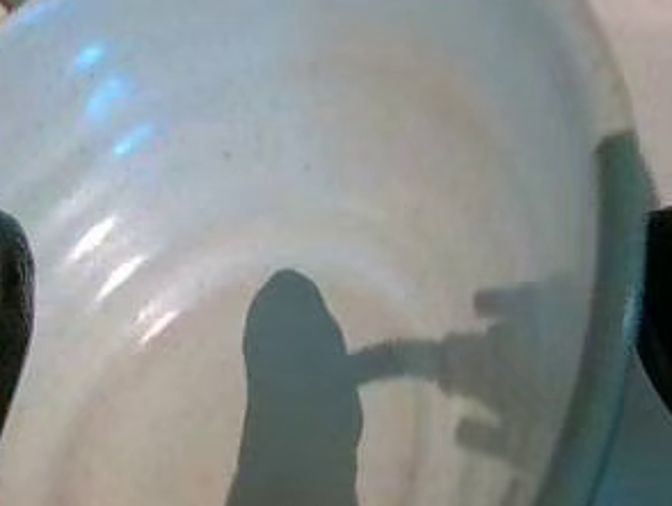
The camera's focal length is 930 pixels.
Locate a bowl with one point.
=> <284, 310>
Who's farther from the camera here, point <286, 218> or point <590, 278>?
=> Point <286, 218>.
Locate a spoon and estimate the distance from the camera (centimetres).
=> There isn't a spoon in this view.
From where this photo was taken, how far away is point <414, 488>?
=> 13.6 cm.
